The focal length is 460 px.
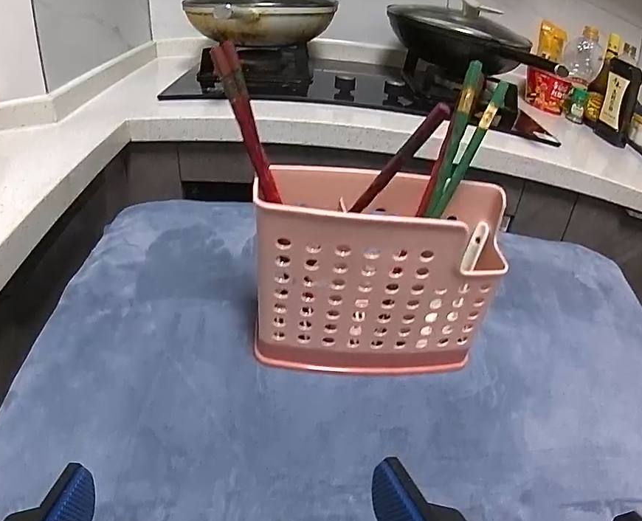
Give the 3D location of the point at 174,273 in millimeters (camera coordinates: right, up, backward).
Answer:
(-145, -11, -435)

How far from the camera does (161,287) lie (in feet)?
1.364

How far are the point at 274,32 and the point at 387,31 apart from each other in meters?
0.459

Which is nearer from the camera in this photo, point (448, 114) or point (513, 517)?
point (448, 114)

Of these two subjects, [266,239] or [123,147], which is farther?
[123,147]

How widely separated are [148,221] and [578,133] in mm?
968

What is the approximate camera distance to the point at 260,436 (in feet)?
0.986

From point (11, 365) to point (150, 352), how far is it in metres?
0.197

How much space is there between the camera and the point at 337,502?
0.267 m

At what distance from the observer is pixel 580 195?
73.9cm

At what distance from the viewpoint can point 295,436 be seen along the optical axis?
30.4 centimetres

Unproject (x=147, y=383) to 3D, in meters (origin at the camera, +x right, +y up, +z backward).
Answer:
(-0.134, -0.094, -0.325)

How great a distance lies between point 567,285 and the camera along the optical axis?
0.496 meters

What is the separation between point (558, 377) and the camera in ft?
1.241

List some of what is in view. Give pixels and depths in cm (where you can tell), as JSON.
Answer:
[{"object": "pink perforated caddy", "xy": [377, 299], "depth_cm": 31.5}, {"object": "stove", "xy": [340, 85], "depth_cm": 78.7}, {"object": "white utensil", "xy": [477, 248]}, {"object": "blue mat", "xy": [215, 469], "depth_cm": 27.5}]

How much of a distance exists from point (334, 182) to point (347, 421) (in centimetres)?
17.4

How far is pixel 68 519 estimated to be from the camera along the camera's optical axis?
7.8cm

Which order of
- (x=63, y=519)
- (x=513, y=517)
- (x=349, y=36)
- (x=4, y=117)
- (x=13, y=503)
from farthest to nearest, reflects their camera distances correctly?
1. (x=349, y=36)
2. (x=4, y=117)
3. (x=513, y=517)
4. (x=13, y=503)
5. (x=63, y=519)
